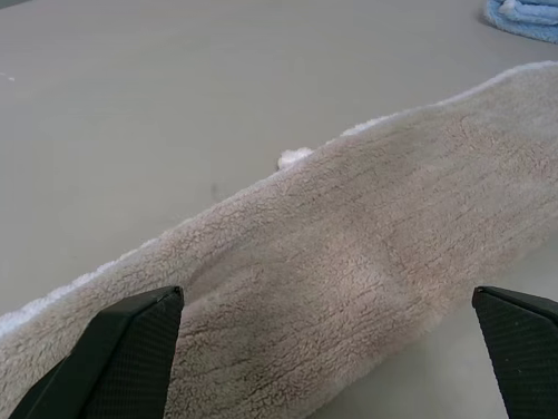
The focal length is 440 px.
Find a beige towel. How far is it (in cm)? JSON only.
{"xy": [334, 260], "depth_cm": 14.6}
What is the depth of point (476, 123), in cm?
18.8
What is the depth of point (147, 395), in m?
0.081
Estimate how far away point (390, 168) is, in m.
0.169
